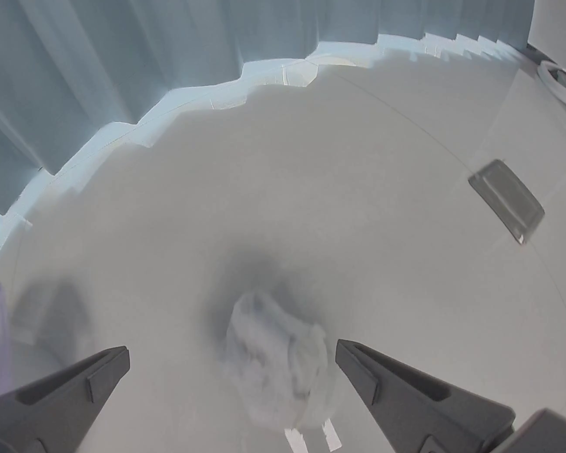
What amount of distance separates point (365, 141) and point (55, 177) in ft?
2.216

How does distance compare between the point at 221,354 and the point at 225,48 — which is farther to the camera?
the point at 225,48

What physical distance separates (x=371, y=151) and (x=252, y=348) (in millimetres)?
299

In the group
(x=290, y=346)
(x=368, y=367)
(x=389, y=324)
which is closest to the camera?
(x=368, y=367)

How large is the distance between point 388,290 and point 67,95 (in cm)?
64.2

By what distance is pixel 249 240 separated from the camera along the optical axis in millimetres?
252

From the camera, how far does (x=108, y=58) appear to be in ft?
0.866

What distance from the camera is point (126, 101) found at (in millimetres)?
336

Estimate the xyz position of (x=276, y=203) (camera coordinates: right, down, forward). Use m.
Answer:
(-0.007, -0.028, 0.276)

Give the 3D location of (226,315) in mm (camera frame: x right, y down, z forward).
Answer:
(-55, 88, 208)

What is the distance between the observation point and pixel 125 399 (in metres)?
0.156

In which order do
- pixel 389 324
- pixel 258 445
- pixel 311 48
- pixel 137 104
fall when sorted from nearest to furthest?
pixel 258 445, pixel 389 324, pixel 137 104, pixel 311 48

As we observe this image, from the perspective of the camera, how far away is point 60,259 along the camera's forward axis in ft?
0.823

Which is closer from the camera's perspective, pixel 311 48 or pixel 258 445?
pixel 258 445

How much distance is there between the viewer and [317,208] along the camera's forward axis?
0.884 feet

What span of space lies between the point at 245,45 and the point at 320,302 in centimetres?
51.0

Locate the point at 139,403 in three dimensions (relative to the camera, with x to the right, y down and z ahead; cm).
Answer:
(-13.7, 18.1, 15.6)

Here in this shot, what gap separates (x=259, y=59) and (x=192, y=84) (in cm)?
16.0

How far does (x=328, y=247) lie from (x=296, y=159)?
14.1 cm

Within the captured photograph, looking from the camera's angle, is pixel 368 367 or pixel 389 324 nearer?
pixel 368 367

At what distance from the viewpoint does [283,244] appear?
24.7 centimetres

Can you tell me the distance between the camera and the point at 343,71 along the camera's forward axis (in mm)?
461

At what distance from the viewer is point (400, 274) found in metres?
0.222
